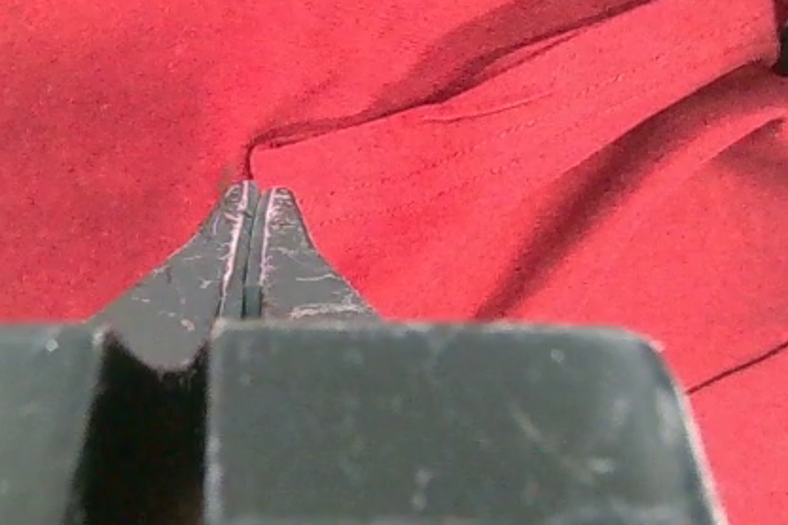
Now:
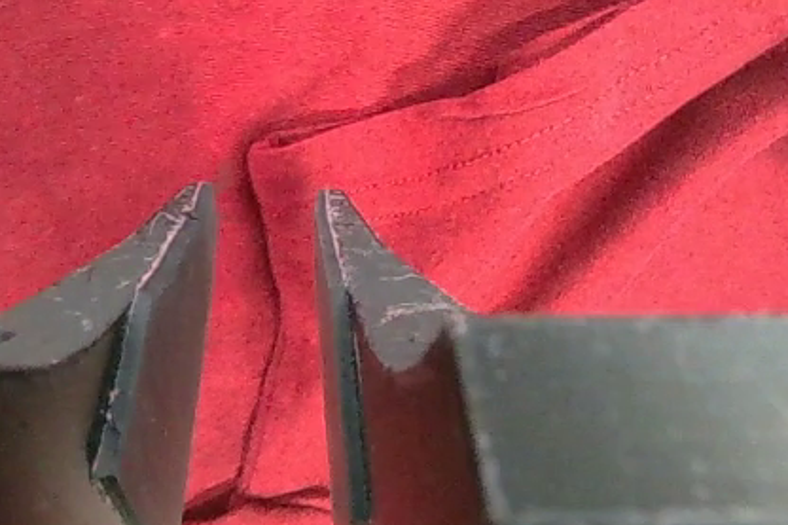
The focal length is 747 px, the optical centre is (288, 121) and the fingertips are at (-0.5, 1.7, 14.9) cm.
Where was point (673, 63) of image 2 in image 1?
[631, 81]
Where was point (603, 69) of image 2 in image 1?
[563, 81]
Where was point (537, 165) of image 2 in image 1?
[504, 161]
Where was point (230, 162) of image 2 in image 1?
[235, 161]
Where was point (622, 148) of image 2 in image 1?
[590, 153]
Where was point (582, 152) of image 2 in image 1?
[548, 152]
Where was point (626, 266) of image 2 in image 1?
[595, 261]
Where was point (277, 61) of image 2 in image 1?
[275, 76]
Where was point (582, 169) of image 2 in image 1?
[550, 168]
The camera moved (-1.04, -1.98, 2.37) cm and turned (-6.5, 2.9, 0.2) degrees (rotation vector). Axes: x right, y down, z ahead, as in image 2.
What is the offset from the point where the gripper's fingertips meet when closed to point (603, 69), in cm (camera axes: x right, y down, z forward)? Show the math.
In image 1: (563, 81)
Lens distortion: small
With the camera's turn undone = (563, 81) rotated by (6.5, -2.9, -0.2) degrees = (524, -4)
Parallax in x = 524 - 603 = -79 px
Pixels from centre = 524 - 288 = 236 px
Depth = (focal length * move right - pixels from centre * move ahead) / parallax = (747 * (-1.04) - 236 * 2.37) / (-79) = (-776.88 - 559.32) / (-79) = -1336.2 / (-79) = 16.9 cm
Right of the camera = (x - centre x) * depth / focal length = (603 - 288) * 16.9 / 747 = 7.1 cm
Down from the camera = (y - centre y) * depth / focal length = (69 - 121) * 16.9 / 747 = -1.2 cm
Offset = (right, down, depth) - fingertips = (7.1, -1.2, 16.9) - (-0.5, 1.7, 14.9) = (7.6, -2.9, 2.0) cm
Would closing now pinch that exact spot? no
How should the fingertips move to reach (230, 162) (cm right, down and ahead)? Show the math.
In image 1: (235, 161)
Lens distortion: small
With the camera's turn undone = (235, 161) rotated by (6.5, -2.9, -0.2) degrees = (197, 76)
Parallax in y = 76 - 162 = -86 px
Pixels from centre = 76 - 121 = -45 px
Depth = (focal length * move down - pixels from centre * move ahead) / parallax = (747 * (-1.98) - (-45) * 2.37) / (-86) = (-1479.06 - (-106.65)) / (-86) = -1372.41 / (-86) = 16.0 cm
Right of the camera = (x - centre x) * depth / focal length = (230 - 288) * 16.0 / 747 = -1.2 cm
Down from the camera = (y - centre y) * depth / focal length = (162 - 121) * 16.0 / 747 = 0.9 cm
Offset = (right, down, depth) - fingertips = (-1.2, 0.9, 16.0) - (-0.5, 1.7, 14.9) = (-0.7, -0.8, 1.1) cm
Would closing now pinch that exact spot? maybe
